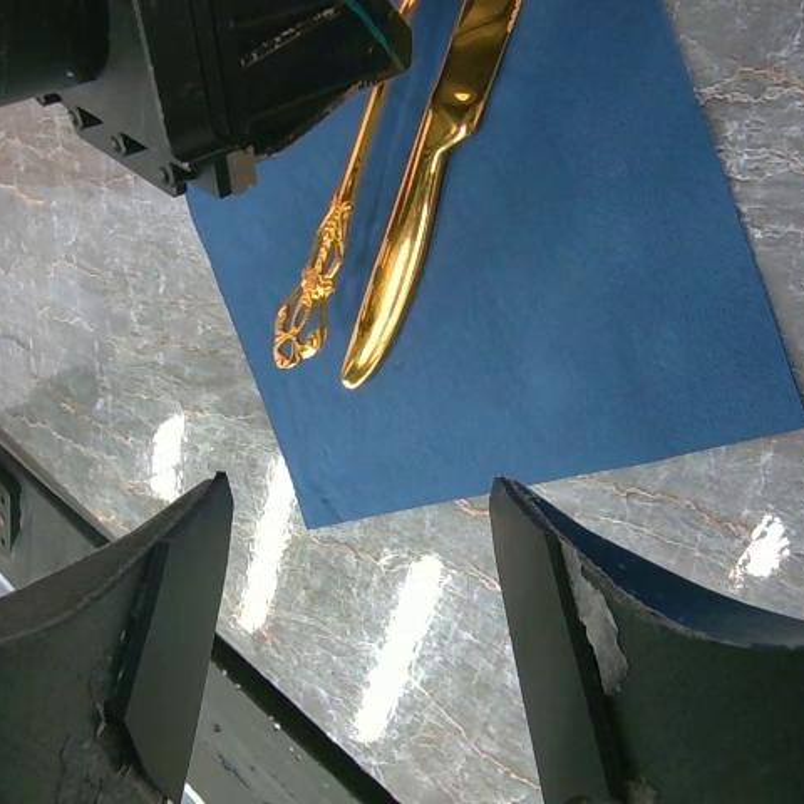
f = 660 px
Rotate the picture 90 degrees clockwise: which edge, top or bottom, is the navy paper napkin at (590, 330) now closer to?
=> Bottom.
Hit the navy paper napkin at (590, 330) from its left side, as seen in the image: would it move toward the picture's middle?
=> No.
